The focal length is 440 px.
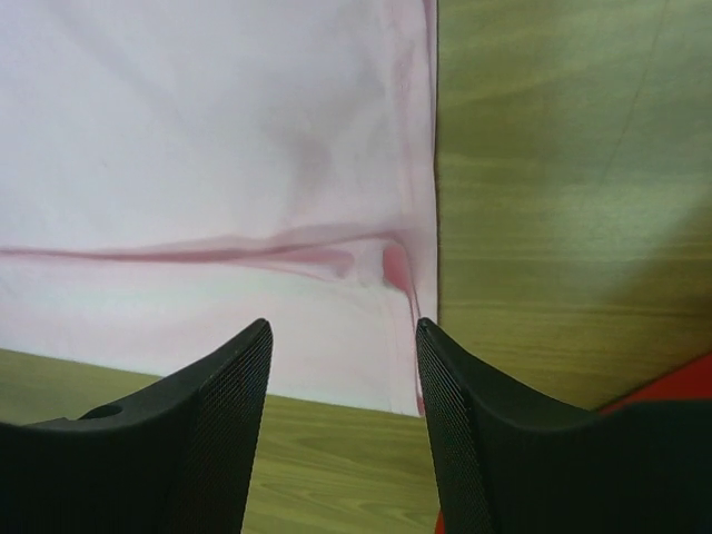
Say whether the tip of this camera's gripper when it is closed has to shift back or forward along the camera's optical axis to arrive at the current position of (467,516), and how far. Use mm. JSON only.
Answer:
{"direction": "back", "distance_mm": 68}

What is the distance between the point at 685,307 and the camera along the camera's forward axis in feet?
0.623

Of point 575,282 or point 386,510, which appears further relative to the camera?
point 386,510

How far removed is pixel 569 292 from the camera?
203 millimetres

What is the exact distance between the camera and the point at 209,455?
0.288 ft

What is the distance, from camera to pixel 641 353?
207mm

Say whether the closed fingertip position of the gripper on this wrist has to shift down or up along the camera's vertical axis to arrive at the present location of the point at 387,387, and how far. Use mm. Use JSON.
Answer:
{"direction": "down", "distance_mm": 53}

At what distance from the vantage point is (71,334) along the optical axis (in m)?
0.348

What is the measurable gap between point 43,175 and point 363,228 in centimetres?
20.9

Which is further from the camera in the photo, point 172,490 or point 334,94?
point 334,94

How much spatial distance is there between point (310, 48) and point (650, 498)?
19.3cm

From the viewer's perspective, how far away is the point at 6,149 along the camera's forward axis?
0.268 m

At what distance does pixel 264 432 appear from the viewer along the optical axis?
1.095 ft

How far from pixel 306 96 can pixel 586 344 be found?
17.9cm

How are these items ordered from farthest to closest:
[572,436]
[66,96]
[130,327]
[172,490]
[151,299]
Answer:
1. [130,327]
2. [151,299]
3. [66,96]
4. [172,490]
5. [572,436]

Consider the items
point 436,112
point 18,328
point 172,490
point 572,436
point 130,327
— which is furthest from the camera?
point 18,328

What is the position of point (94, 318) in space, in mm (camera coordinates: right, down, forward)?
(-201, 37, 328)

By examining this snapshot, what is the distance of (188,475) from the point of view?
7.8 cm

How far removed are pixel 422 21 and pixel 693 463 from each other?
6.90 inches

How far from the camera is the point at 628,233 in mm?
182

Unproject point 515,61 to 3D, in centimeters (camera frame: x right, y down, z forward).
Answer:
(6.0, -7.9, 16.5)

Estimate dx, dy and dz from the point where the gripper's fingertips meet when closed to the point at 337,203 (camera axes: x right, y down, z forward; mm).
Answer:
(-5, -53, 68)

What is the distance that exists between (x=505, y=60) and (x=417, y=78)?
0.034m

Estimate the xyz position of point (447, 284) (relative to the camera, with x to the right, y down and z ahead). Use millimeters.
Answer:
(45, 8, 221)

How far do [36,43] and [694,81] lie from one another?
299 millimetres

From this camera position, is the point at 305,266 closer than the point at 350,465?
Yes

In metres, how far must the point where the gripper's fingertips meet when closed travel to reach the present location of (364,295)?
0.092
